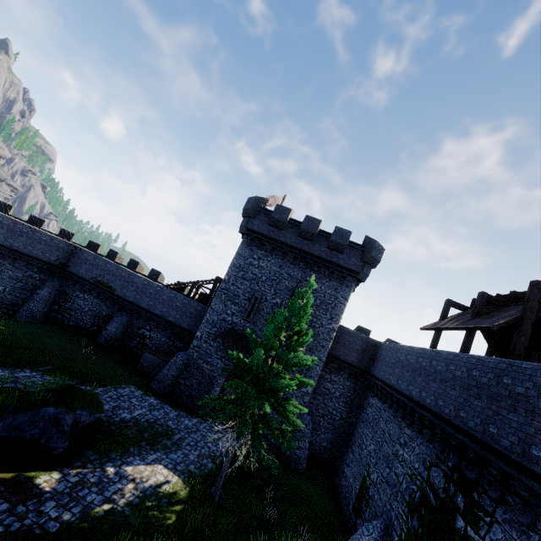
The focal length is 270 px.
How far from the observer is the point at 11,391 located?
443 inches

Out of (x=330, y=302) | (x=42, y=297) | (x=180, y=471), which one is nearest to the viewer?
(x=180, y=471)

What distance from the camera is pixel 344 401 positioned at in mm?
21938

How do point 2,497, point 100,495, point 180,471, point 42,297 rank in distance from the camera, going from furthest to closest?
1. point 42,297
2. point 180,471
3. point 100,495
4. point 2,497

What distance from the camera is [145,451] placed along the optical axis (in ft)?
43.1

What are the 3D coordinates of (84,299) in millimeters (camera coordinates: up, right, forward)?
(-2897, -18519, 26875)

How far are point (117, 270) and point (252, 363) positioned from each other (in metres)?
21.0

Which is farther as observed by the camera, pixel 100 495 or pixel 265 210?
pixel 265 210

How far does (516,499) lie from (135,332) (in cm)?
2671

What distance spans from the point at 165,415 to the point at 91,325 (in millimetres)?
14660

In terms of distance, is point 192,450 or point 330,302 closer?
point 192,450

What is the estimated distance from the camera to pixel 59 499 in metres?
8.80

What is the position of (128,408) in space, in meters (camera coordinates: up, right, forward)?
(-8.14, -8.33, 15.92)

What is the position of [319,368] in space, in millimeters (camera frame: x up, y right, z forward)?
(-7219, 3594, 20000)

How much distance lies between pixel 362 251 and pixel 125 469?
19.0 meters

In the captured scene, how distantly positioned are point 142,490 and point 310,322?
13.7 metres

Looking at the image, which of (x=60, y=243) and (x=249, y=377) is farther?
(x=60, y=243)

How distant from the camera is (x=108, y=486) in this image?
1011 cm

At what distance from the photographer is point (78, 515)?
856cm

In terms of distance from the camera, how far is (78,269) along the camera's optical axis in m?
27.1

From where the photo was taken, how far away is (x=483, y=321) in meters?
11.2

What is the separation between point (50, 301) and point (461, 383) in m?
33.1

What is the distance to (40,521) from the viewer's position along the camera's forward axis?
26.0 ft
